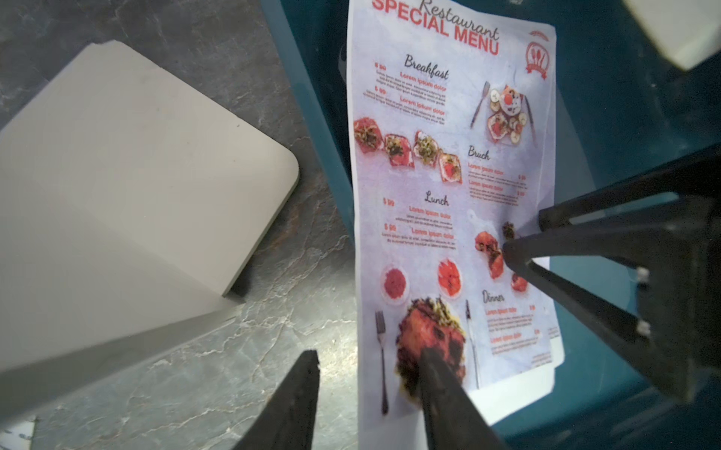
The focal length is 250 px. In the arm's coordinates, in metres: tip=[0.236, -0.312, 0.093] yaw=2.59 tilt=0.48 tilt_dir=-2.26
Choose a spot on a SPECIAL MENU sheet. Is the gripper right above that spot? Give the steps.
SPECIAL MENU sheet: at (448, 155)
Going straight down, the gripper lands at: (363, 364)
Offset right in the picture ≈ 0.053 m
Offset up in the picture ≈ 0.087 m
Picture right, in the arm's axes = (cos(yaw), sin(yaw)) = (cos(2.59), sin(2.59)) = (-0.852, 0.524)
Picture up, in the arm's axes = (-sin(yaw), cos(yaw)) = (-0.524, -0.852)
Move = offset right · picture right + offset up · picture up = 0.053 · (-0.852, 0.524) + 0.087 · (-0.524, -0.852) = (-0.091, -0.046) m
New position = tip + move = (0.236, -0.312) + (-0.091, -0.046) = (0.145, -0.358) m
Length of the move = √((-0.091)² + (-0.046)²) = 0.102 m
Lined up (within 0.02 m)? 0.102 ≥ 0.02, so no
